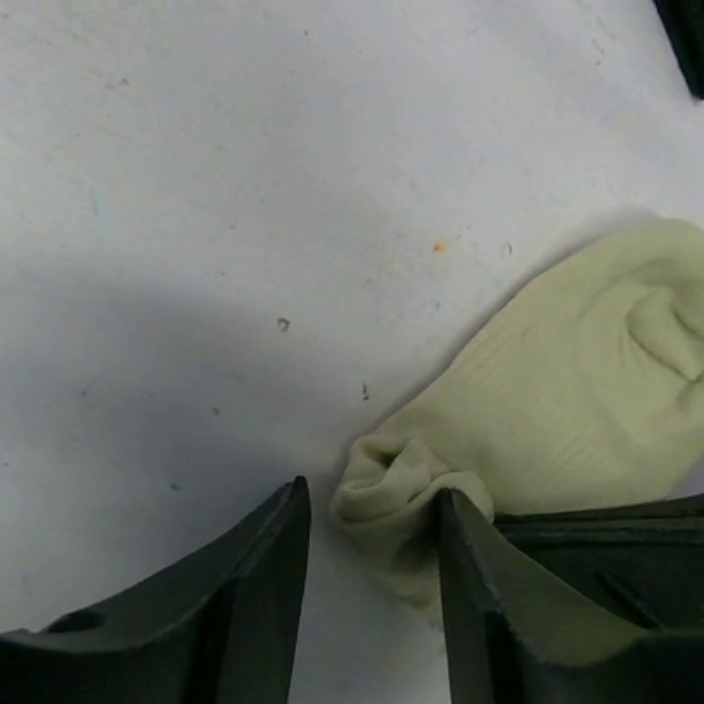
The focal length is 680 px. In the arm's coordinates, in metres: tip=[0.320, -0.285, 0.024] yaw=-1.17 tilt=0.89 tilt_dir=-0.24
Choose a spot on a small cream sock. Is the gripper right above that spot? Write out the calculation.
Small cream sock: at (599, 384)
Going straight down, the gripper lands at: (371, 499)
Error right in the picture: about 0.074 m
Error up in the picture: about 0.020 m
Picture right, in the arm's axes = (cos(yaw), sin(yaw)) = (cos(-1.17), sin(-1.17)) = (0.390, -0.921)
Picture up, in the arm's axes = (-sin(yaw), cos(yaw)) = (0.921, 0.390)
Move = error right * picture right + error up * picture up = 0.074 * (0.390, -0.921) + 0.020 * (0.921, 0.390) = (0.047, -0.060) m
Target = tip + move = (0.320, -0.285) + (0.047, -0.060) = (0.367, -0.345) m
Length of the move = sqrt(0.047^2 + (-0.060)^2) = 0.076 m
Lined up (within 0.02 m)? 0.076 >= 0.02, so no
